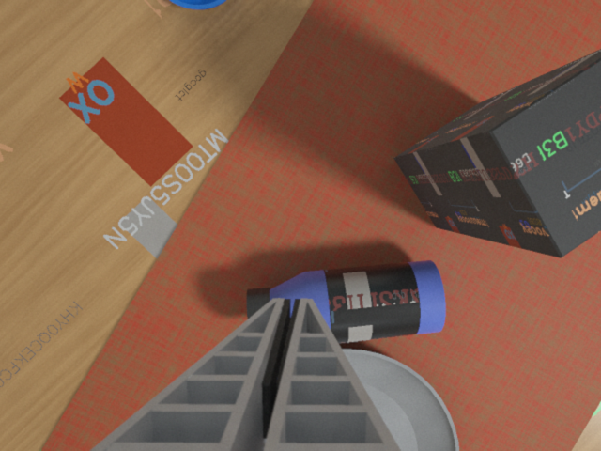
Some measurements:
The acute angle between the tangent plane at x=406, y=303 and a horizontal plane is 7°.
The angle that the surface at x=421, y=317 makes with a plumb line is 73°.
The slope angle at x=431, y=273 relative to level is 50°.
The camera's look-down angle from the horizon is 85°.
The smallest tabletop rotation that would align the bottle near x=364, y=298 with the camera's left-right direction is 4°.
